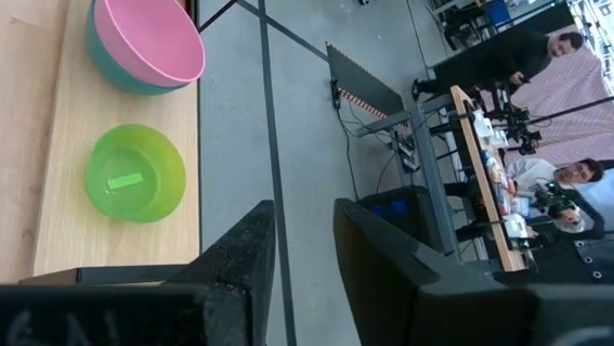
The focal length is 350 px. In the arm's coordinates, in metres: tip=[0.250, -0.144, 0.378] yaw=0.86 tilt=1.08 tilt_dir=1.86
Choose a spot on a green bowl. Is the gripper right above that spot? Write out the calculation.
Green bowl: at (133, 171)
Where the gripper would land: (7, 294)
Error right in the image ≈ 0.084 m
Error up in the image ≈ 0.149 m
Image right, in the arm's axes = (cos(yaw), sin(yaw)) = (cos(0.86), sin(0.86)) = (0.652, 0.758)
Image up, in the arm's axes = (-sin(yaw), cos(yaw)) = (-0.758, 0.652)
Move = error right × image right + error up × image up = 0.084 × (0.652, 0.758) + 0.149 × (-0.758, 0.652) = (-0.058, 0.161) m
New position = tip + move = (0.250, -0.144) + (-0.058, 0.161) = (0.192, 0.017) m
Length of the move = √((-0.058)² + 0.161²) = 0.171 m
Lined up (within 0.02 m)? 0.171 ≥ 0.02, so no
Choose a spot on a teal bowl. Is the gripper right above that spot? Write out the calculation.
Teal bowl: at (117, 75)
Where the gripper would land: (7, 294)
Error right in the image ≈ 0.021 m
Error up in the image ≈ 0.237 m
Image right, in the arm's axes = (cos(yaw), sin(yaw)) = (cos(0.86), sin(0.86)) = (0.652, 0.758)
Image up, in the arm's axes = (-sin(yaw), cos(yaw)) = (-0.758, 0.652)
Move = error right × image right + error up × image up = 0.021 × (0.652, 0.758) + 0.237 × (-0.758, 0.652) = (-0.166, 0.170) m
New position = tip + move = (0.250, -0.144) + (-0.166, 0.170) = (0.084, 0.026) m
Length of the move = √((-0.166)² + 0.170²) = 0.238 m
Lined up (within 0.02 m)? 0.238 ≥ 0.02, so no
